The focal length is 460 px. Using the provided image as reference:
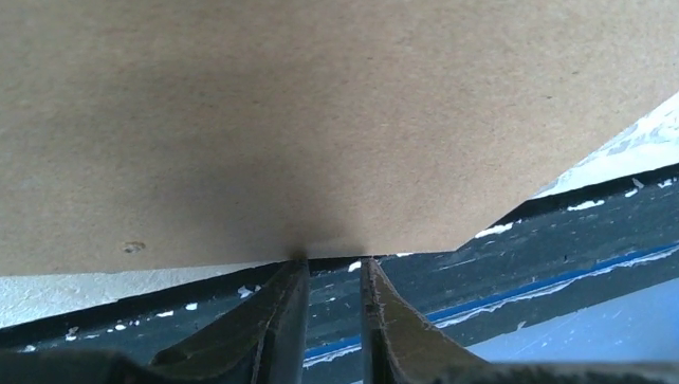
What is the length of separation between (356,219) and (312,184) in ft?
0.085

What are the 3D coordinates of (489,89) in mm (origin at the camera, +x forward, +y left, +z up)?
(111, -37, 25)

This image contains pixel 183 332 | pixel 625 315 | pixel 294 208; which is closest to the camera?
pixel 294 208

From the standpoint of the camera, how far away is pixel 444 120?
0.117 meters

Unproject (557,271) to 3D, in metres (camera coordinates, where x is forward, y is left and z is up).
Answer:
(0.228, -0.112, -0.041)

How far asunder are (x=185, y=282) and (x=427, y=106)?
0.092 meters

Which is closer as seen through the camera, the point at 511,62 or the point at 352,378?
the point at 511,62

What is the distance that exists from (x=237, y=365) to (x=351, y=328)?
0.144 meters

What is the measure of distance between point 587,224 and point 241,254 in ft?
0.507

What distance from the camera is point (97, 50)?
0.265ft

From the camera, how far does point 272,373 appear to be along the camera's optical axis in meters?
0.074

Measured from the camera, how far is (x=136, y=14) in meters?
0.078

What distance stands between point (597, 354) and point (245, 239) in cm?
37.1

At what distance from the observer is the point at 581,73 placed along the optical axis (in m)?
0.113

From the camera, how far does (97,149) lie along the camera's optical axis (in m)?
0.097

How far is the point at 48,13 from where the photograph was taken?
0.074m

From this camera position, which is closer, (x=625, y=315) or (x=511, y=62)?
(x=511, y=62)

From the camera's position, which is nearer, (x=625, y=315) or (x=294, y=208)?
(x=294, y=208)

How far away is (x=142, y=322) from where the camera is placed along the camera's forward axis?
151 mm

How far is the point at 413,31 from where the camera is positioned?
0.092 meters

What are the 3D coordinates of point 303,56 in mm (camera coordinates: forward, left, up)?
(92, 7, 27)

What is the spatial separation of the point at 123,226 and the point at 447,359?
104 millimetres

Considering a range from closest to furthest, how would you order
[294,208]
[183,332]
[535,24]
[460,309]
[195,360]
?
1. [195,360]
2. [535,24]
3. [294,208]
4. [183,332]
5. [460,309]
